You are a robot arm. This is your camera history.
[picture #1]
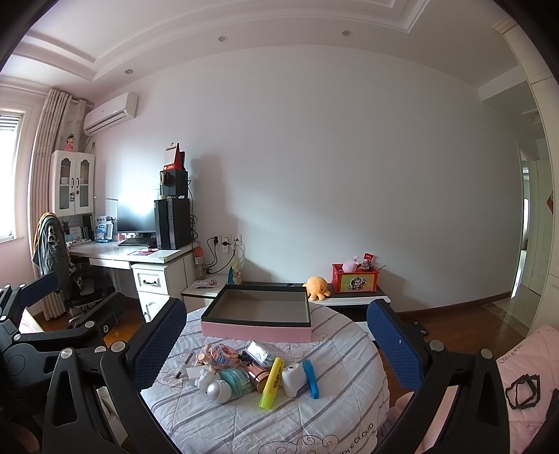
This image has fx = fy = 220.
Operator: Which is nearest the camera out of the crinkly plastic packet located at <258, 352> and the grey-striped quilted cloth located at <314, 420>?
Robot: grey-striped quilted cloth
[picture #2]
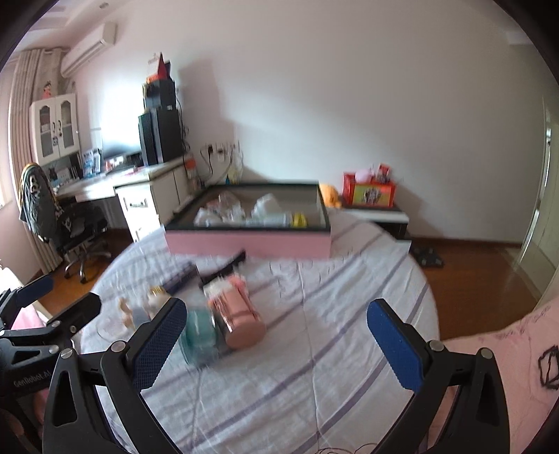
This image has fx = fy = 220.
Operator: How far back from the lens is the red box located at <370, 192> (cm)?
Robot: 129.3
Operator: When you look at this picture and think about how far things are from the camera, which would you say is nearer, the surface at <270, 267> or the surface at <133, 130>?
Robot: surface at <270, 267>
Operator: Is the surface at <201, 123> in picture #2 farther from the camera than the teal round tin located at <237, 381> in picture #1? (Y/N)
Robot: Y.
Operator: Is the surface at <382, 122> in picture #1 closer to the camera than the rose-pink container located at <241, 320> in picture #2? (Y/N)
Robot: N.
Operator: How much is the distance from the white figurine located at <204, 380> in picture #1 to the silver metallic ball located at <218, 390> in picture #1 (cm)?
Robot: 4.1
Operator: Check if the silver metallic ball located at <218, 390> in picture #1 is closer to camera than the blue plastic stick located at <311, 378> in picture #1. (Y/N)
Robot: Y.
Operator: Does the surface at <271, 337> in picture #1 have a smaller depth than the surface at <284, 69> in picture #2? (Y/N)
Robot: Y.
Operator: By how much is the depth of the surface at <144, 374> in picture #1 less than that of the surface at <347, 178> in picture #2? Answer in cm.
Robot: 131.5
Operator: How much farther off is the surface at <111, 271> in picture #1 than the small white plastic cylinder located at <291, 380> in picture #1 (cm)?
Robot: 156.7
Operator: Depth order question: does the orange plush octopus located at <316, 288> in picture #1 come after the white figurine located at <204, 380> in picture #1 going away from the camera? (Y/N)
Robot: Y.
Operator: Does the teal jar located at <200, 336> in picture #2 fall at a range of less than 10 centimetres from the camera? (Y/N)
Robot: N.
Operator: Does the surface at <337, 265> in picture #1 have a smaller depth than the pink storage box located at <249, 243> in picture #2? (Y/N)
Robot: N.
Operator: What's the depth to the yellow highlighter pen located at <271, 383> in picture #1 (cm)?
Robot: 30.3
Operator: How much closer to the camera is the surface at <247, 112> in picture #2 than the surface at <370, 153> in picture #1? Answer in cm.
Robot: 27.9
